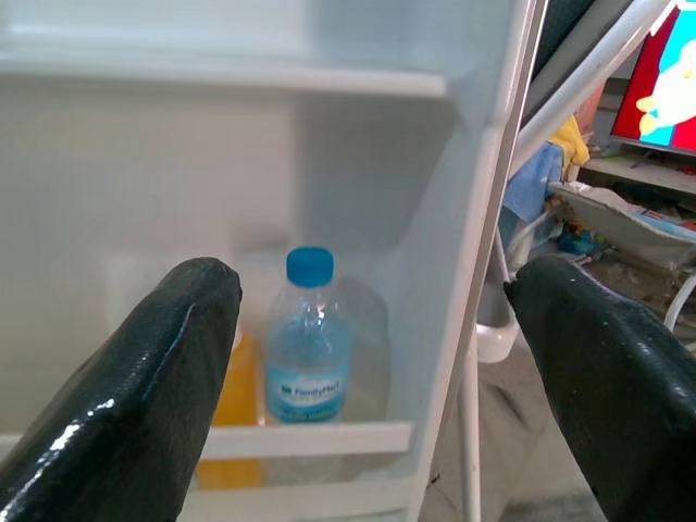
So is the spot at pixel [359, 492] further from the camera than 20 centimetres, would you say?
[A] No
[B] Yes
[B]
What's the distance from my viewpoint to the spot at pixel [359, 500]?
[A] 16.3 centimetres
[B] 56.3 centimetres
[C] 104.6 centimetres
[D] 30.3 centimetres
[D]
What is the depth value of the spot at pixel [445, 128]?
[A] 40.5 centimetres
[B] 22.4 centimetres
[B]
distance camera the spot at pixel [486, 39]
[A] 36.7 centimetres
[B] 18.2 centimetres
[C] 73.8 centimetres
[B]
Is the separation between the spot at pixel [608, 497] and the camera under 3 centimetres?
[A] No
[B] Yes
[A]
